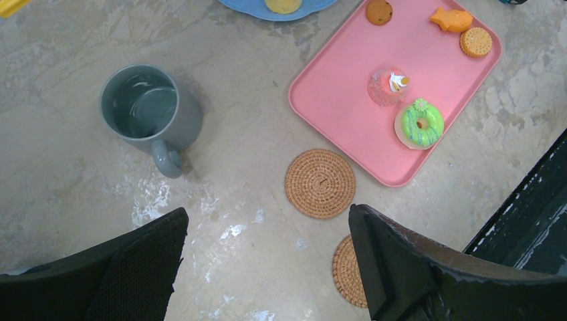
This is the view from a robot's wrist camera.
1. Someone meant to say 'the right one' of the green doughnut and the grey-green mug, as the camera sees them, but said 'the left one' by mistake. Which did they intend, the green doughnut or the grey-green mug?
the green doughnut
2. With x counting up from the image's left edge, would assigning the grey-green mug's x to the pink cupcake by mistake give an x that is too small or too large?
too small
3. If this photo were printed and then turned round through a half circle, which side would the pink cupcake be on, left or right?
left
